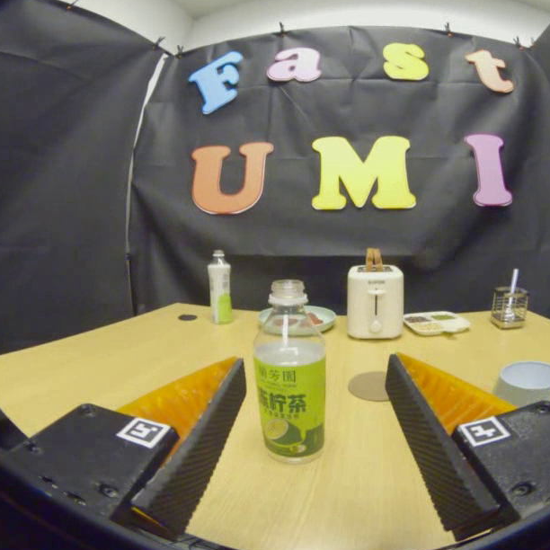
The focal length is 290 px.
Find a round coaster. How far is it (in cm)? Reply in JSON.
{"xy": [368, 384], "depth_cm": 37.1}
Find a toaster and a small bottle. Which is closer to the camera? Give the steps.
Toaster: at (372, 280), depth: about 57.9 cm
Small bottle: at (288, 341), depth: about 20.1 cm
Compare the depths: 20.1 < 57.9
Closer to the camera: small bottle
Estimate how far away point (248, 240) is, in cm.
92.1
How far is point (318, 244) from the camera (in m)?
0.898
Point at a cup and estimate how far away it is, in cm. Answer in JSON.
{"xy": [532, 377], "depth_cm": 20.0}
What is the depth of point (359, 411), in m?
0.298
